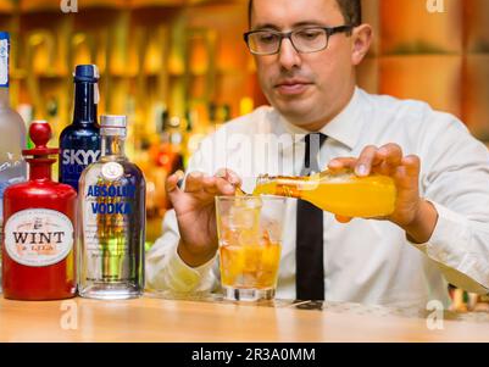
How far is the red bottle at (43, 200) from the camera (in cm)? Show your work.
Edge pixels: (39, 121), (39, 300)
Physical size ≈ 27.6 cm
Size in pixels = 300 − 121 = 179 px
Focal length ≈ 740 px
Distance from the camera = focal length × physical size / size in pixels = 740 × 27.6 / 179 = 114.1 cm
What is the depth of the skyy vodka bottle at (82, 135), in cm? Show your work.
Edge pixels: (76, 65), (76, 190)
Physical size ≈ 21.0 cm
Size in pixels = 190 − 65 = 125 px
Distance from the camera = focal length × physical size / size in pixels = 740 × 21.0 / 125 = 124.3 cm
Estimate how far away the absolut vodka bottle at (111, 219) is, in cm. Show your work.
Edge pixels: (111, 115), (111, 299)
Physical size ≈ 29.0 cm
Size in pixels = 299 − 115 = 184 px
Distance from the camera = focal length × physical size / size in pixels = 740 × 29.0 / 184 = 116.6 cm
